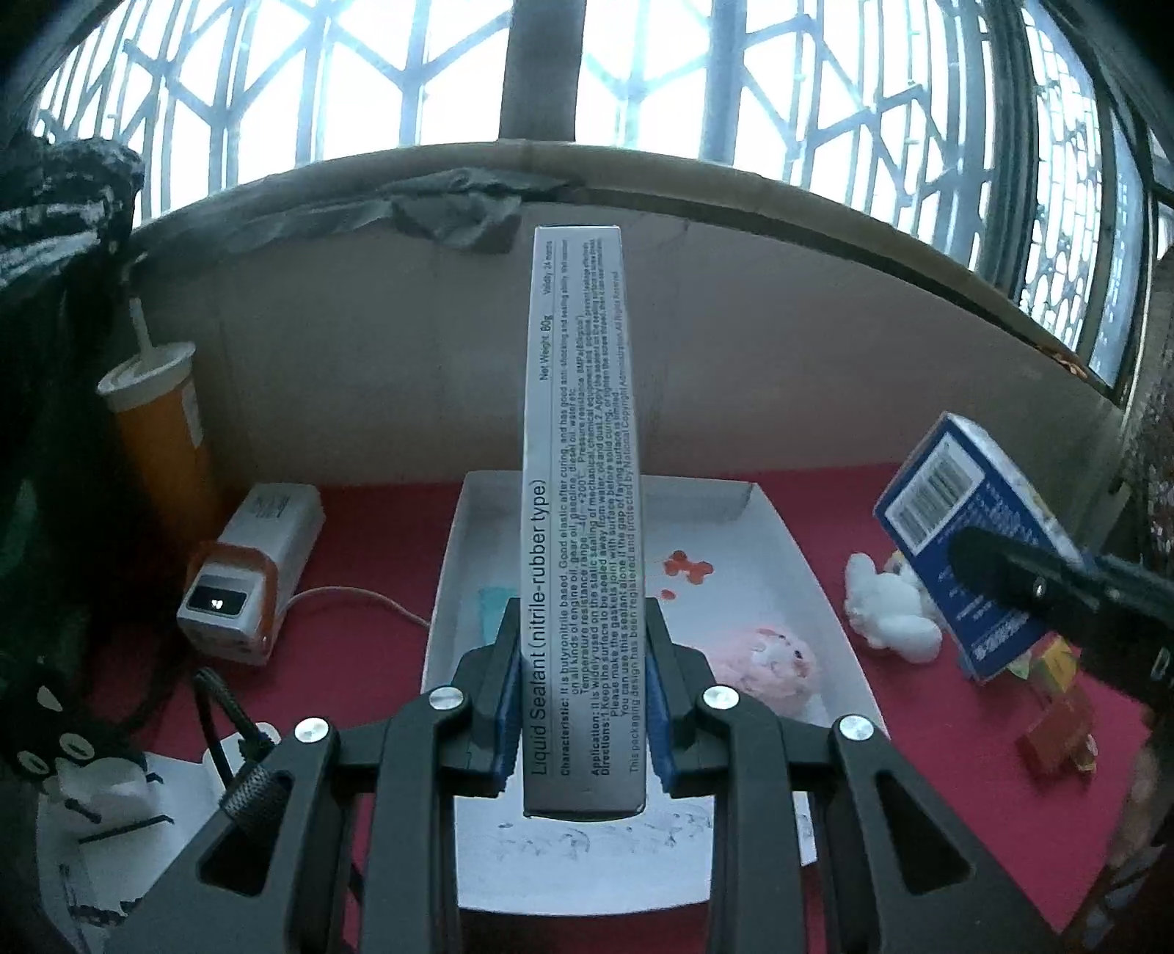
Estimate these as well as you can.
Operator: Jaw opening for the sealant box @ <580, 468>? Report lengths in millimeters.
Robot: 28 mm wide.
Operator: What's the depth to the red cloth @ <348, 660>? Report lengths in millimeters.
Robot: It's 248 mm away.
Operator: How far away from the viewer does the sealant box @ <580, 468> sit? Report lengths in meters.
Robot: That's 0.109 m.
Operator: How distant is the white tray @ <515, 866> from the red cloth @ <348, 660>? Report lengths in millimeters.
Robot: 163 mm
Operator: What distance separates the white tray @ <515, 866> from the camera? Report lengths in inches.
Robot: Maybe 6.5 in.
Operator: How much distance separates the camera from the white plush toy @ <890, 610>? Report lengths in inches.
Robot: Maybe 10.8 in.
